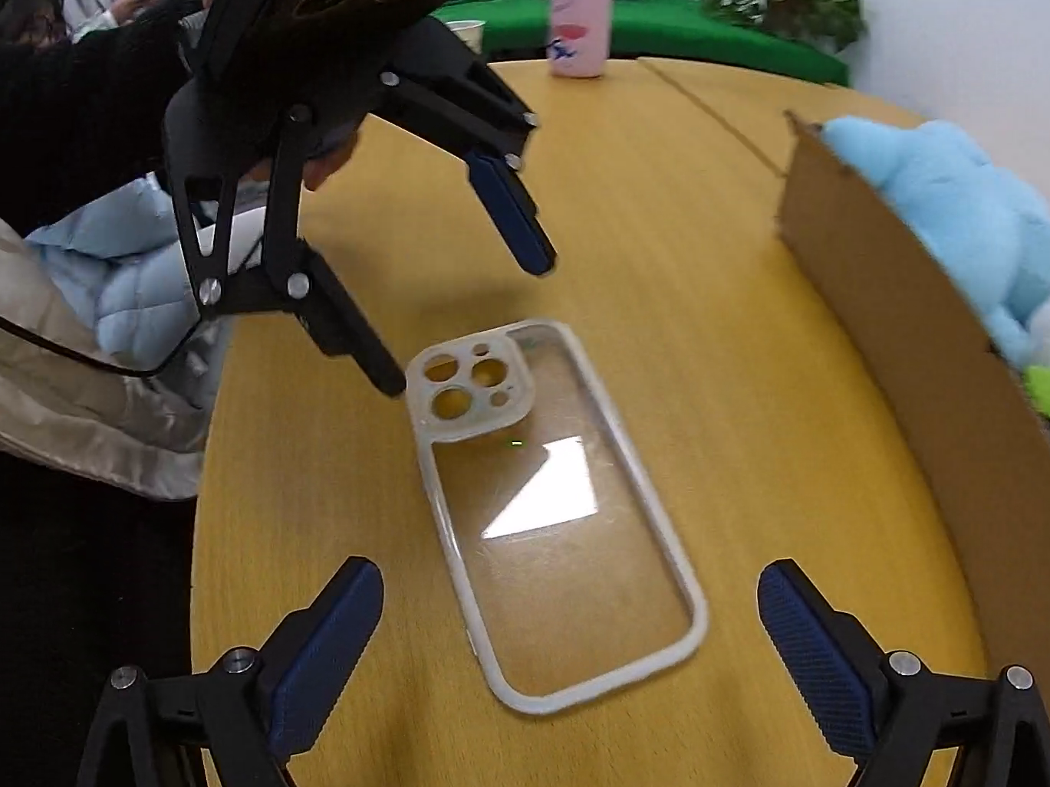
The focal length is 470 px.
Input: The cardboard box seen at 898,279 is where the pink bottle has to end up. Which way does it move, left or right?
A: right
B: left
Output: A
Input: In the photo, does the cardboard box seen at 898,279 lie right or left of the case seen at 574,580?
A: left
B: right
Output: B
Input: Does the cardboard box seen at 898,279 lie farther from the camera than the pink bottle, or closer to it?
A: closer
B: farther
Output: A
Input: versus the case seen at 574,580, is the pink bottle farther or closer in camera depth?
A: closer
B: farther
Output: B
